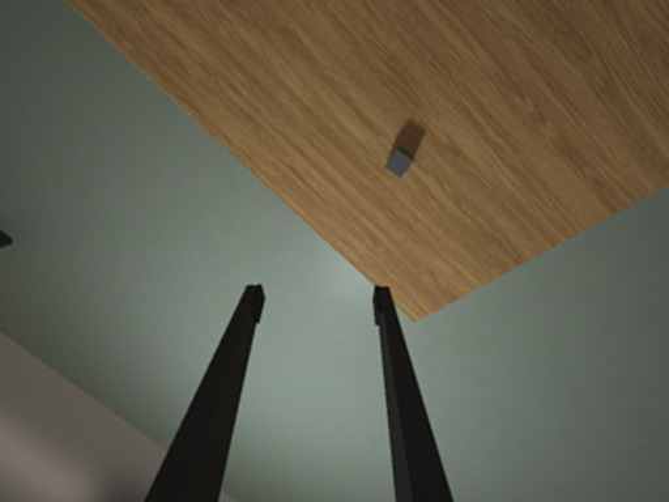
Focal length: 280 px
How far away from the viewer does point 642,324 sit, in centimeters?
102.4
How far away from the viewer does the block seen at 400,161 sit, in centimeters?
39.3
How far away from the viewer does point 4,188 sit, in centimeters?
179.5
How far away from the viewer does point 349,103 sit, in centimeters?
40.4
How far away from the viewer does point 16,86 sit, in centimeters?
135.7
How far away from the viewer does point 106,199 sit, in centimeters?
155.6
